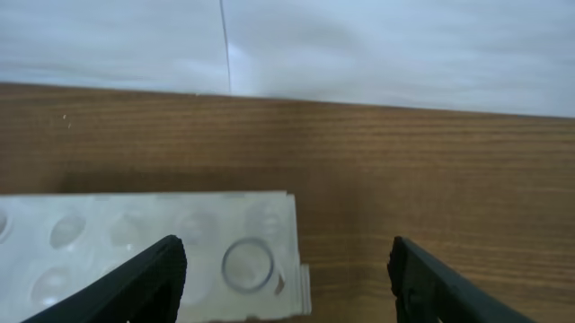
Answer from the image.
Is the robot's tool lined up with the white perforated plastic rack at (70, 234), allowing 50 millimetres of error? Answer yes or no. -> no
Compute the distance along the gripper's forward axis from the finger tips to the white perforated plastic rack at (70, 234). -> about 2.4 centimetres
